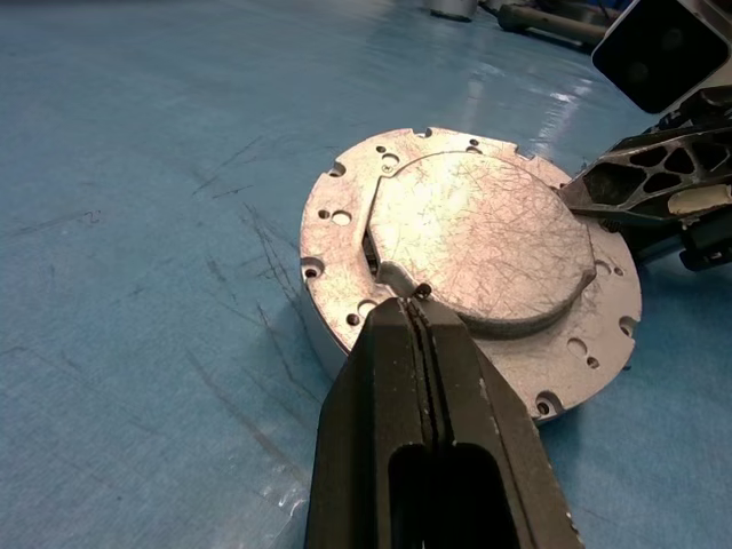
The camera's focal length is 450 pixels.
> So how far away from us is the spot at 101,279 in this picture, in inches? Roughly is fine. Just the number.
6
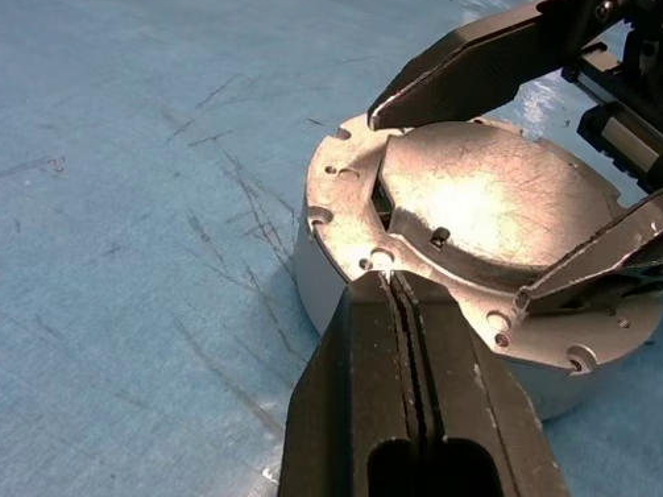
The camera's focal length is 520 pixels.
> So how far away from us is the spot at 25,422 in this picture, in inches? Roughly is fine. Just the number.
4
